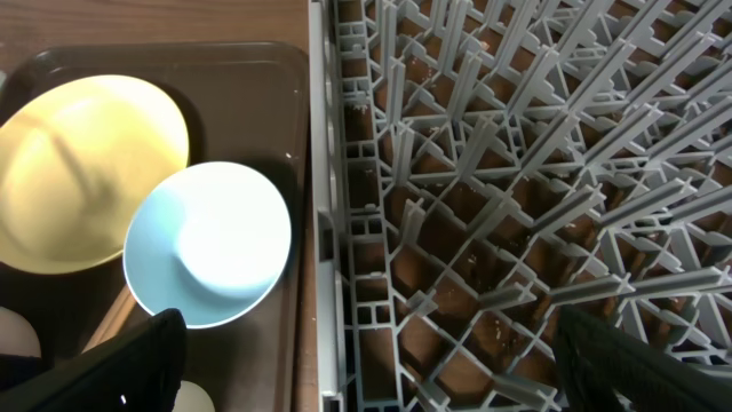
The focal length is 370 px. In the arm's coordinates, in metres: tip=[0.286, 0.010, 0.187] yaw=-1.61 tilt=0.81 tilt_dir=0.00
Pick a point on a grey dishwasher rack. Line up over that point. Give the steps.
Grey dishwasher rack: pixel (516, 172)
Where the gripper would land: (374, 349)
Gap right in the picture ≈ 0.118 m
Gap up in the picture ≈ 0.137 m
Picture right, in the arm's axes = (cos(yaw), sin(yaw)) = (cos(-1.61), sin(-1.61)) = (-0.039, -0.999)
Picture up, in the arm's axes = (-sin(yaw), cos(yaw)) = (0.999, -0.039)
Move = gap right · picture right + gap up · picture up = 0.118 · (-0.039, -0.999) + 0.137 · (0.999, -0.039) = (0.132, -0.123) m
Goal = tip + move = (0.286, 0.010) + (0.132, -0.123) = (0.418, -0.113) m
Distance to move = √(0.132² + (-0.123)²) = 0.180 m
Lined up to begin with (within 0.02 m)? 0.180 ≥ 0.02, so no
